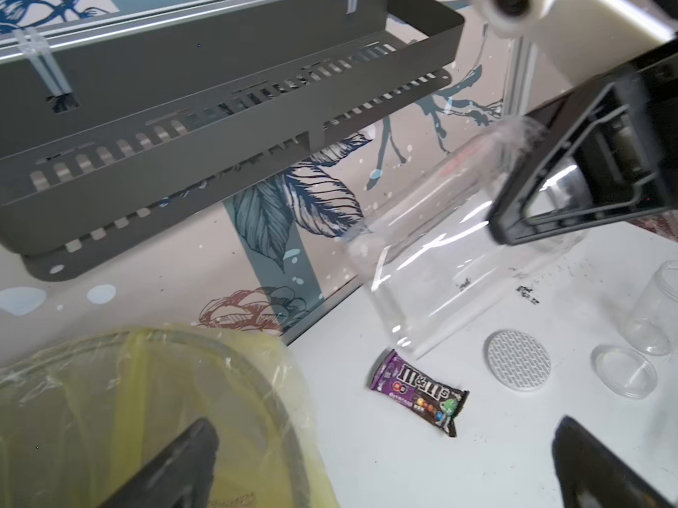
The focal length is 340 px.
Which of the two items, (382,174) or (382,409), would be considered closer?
(382,409)

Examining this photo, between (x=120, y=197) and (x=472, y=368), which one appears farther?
(x=472, y=368)

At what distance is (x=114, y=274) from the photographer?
0.405m

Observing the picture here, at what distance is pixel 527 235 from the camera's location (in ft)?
0.497

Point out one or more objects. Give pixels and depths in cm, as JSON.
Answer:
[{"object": "wide jar", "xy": [433, 257], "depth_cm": 16.0}]

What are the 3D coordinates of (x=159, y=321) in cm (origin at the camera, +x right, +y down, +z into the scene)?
(-22.1, 7.8, 46.3)

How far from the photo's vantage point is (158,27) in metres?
0.275

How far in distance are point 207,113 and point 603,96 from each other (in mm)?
295

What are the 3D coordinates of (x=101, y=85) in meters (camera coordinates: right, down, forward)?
(-0.177, -0.121, 0.277)

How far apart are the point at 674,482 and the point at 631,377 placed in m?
0.115

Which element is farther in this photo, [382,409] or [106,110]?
[382,409]

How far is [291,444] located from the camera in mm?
172

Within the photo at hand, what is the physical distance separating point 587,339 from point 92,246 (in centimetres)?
58.5

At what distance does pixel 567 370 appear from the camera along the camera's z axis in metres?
0.445

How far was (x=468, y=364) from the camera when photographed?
479 millimetres

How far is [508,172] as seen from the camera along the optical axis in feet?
0.521

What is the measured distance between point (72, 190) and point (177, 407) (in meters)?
0.159

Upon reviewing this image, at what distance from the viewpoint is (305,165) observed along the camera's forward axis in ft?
1.620
